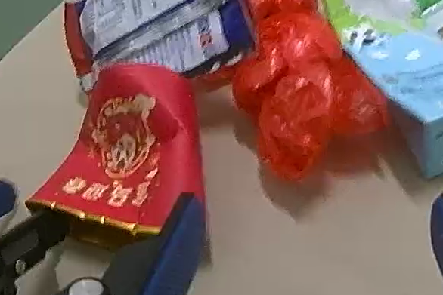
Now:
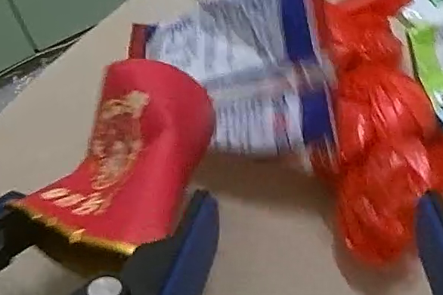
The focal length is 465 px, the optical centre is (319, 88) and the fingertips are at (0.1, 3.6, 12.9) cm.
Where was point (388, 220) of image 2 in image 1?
[296, 133]
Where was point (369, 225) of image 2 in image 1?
[282, 141]
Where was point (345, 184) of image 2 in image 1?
[261, 110]
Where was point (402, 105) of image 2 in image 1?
[310, 38]
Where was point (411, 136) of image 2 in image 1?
[316, 62]
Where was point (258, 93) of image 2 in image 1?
[184, 22]
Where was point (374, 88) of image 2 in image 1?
[287, 28]
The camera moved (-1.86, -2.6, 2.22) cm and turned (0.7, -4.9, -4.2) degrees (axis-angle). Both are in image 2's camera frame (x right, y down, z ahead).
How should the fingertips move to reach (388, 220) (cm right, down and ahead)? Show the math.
Same point in image 1: (296, 133)
Lens distortion: small
With the camera's turn undone = (296, 133) rotated by (-0.7, 4.9, 4.2) degrees = (332, 138)
Disparity in y = 138 - 220 = -82 px
Pixels from centre = 138 - 88 = 50 px
Depth = (focal length * move down - pixels from centre * move ahead) / disparity = (465 * (-2.6) - 50 * 2.22) / (-82) = (-1209 - 111) / (-82) = -1320 / (-82) = 16.1 cm
Right of the camera ~ 2.5 cm
Down from the camera ~ 4.7 cm
From the fingertips = (right, down, depth) - fingertips = (2.5, 4.7, 16.1) - (0.1, 3.6, 12.9) = (2.4, 1.1, 3.2) cm
Would closing now pinch that exact spot? no
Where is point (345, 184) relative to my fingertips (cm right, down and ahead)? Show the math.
Same point in image 1: (261, 110)
Lens distortion: small
With the camera's turn undone = (261, 110) rotated by (-0.7, 4.9, 4.2) degrees = (299, 113)
Disparity in y = 113 - 184 = -71 px
Pixels from centre = 113 - 88 = 25 px
Depth = (focal length * move down - pixels from centre * move ahead) / disparity = (465 * (-2.6) - 25 * 2.22) / (-71) = (-1209 - 55.5) / (-71) = -1264.5 / (-71) = 17.8 cm
Right of the camera = (x - centre x) * depth / focal length = (345 - 319) * 17.8 / 465 = 1.0 cm
Down from the camera = (y - centre y) * depth / focal length = (184 - 88) * 17.8 / 465 = 3.7 cm
From the fingertips = (right, down, depth) - fingertips = (1.0, 3.7, 17.8) - (0.1, 3.6, 12.9) = (0.9, 0.1, 4.9) cm
Would closing now pinch that exact spot? no
